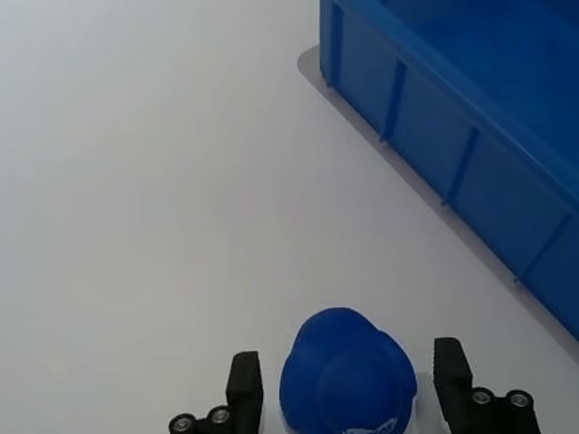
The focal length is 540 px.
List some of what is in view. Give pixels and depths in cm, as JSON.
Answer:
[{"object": "doll", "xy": [345, 385], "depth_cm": 16.6}]

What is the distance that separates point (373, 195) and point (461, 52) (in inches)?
4.41

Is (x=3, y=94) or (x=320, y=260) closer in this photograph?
(x=320, y=260)

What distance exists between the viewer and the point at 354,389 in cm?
16.6

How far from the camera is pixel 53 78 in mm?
277

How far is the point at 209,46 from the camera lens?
0.299 m

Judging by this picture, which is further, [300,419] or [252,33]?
[252,33]

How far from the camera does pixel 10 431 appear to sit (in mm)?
188

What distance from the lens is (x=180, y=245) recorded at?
0.752ft

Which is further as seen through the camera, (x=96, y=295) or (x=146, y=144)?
(x=146, y=144)

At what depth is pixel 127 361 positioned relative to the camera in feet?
0.666

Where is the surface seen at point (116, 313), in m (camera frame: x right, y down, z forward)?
(-0.065, 0.037, 0.212)

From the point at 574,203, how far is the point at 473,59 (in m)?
0.160

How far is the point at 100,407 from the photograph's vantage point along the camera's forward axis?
194 mm

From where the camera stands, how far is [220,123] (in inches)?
10.51

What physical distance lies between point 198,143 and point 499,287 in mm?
152

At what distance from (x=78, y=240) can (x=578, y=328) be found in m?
0.204

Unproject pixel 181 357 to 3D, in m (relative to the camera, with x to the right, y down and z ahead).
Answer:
(-0.039, 0.052, 0.205)
